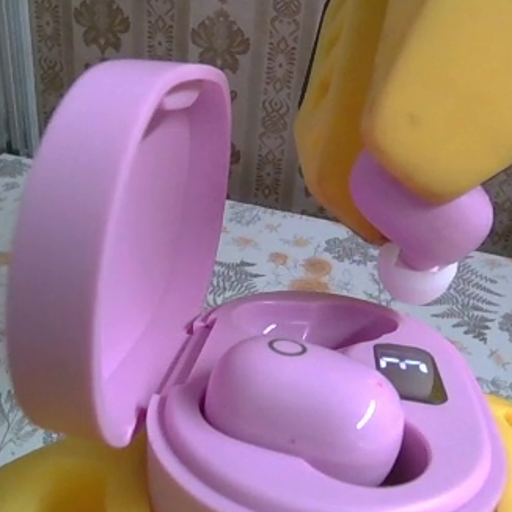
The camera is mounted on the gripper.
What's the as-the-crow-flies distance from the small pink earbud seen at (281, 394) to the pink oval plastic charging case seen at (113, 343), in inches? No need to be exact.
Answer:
about 1in
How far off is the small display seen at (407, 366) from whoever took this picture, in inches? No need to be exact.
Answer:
about 3in
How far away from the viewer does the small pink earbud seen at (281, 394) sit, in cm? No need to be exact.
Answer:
about 7cm
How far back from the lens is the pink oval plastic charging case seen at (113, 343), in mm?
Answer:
about 76mm
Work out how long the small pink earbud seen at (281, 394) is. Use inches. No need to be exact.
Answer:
about 1in
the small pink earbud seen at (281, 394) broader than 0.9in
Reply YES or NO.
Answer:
NO
